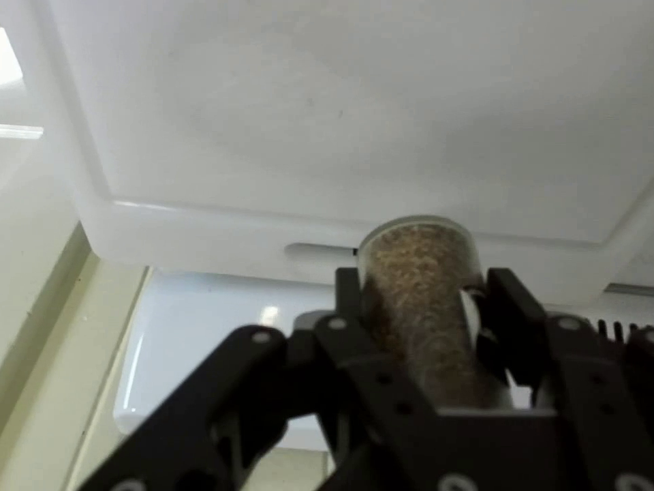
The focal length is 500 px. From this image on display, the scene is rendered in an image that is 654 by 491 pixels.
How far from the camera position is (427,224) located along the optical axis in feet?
0.547

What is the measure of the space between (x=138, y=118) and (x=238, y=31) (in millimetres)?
61

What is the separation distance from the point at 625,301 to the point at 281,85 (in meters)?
0.288

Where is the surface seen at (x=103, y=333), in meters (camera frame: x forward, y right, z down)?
(0.397, -0.177, 0.070)

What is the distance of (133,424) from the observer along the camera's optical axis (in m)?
0.304

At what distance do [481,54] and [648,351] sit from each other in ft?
0.377

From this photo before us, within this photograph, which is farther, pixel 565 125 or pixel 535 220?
pixel 535 220

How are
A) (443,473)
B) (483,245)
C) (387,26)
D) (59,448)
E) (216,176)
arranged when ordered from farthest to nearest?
1. (59,448)
2. (483,245)
3. (216,176)
4. (387,26)
5. (443,473)

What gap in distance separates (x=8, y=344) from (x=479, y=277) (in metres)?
0.358

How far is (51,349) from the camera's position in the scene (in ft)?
1.274

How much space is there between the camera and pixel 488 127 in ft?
0.664

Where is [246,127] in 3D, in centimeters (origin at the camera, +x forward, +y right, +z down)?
(20.8, -3.3, -4.9)

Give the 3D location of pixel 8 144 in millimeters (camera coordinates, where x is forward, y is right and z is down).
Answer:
(741, -470, -149)

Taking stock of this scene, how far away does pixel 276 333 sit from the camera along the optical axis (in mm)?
120

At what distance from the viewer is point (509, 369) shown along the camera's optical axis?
0.470 ft

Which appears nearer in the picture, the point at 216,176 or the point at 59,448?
the point at 216,176

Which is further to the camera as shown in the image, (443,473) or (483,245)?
(483,245)

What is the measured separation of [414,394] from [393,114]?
135mm

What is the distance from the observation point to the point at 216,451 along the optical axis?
0.088 m

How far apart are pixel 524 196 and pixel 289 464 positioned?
0.235 metres

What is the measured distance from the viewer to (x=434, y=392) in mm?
125

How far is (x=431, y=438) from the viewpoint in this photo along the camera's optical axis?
78mm

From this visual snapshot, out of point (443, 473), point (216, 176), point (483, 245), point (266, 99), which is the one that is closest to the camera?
point (443, 473)
